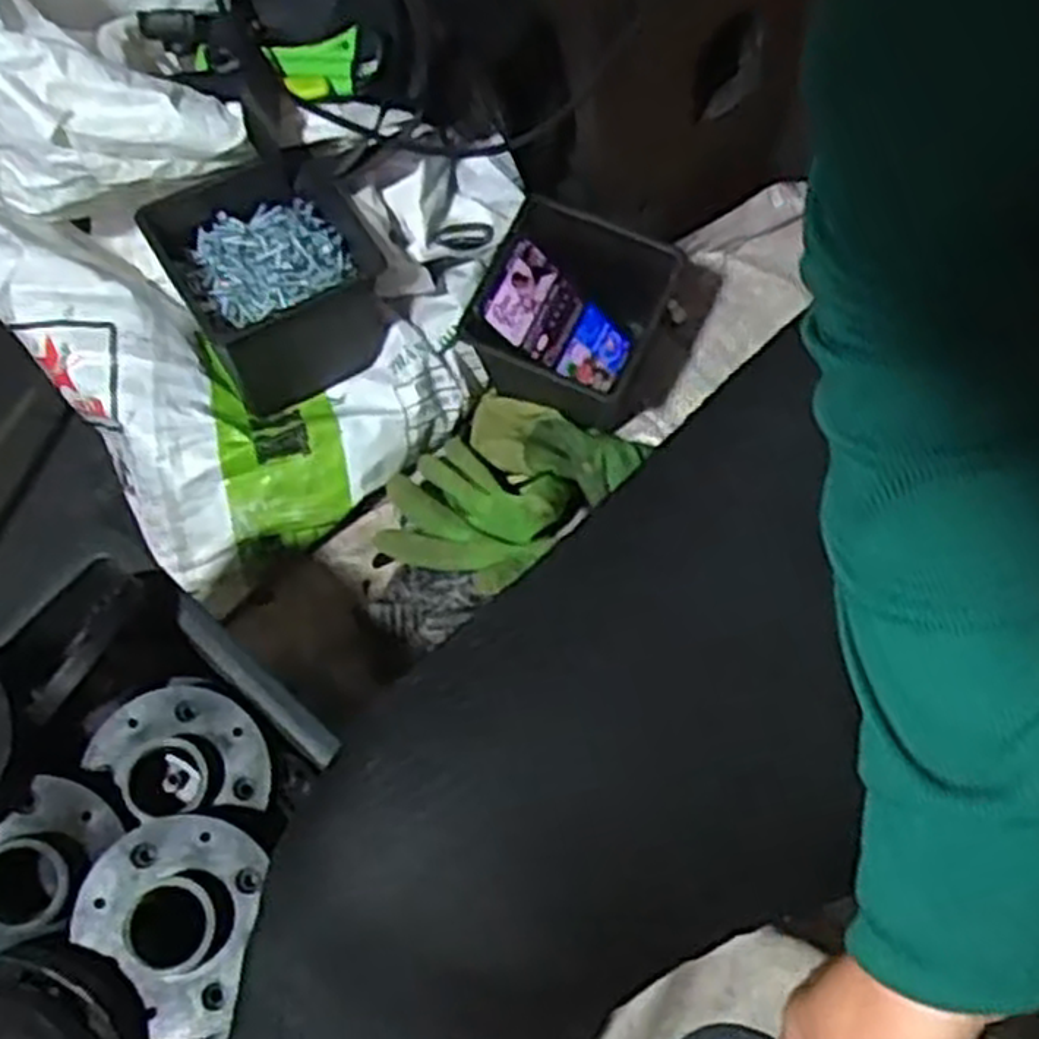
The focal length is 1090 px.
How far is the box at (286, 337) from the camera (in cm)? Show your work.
Endpoints: (220, 172), (339, 383)
Actual span: about 17.4 cm
Span in the image = sqrt((339 - 220)^2 + (383 - 172)^2) = 242 px
Depth = focal length * actual span / span in the image = 1090 * 17.4 / 242 = 78.4 cm
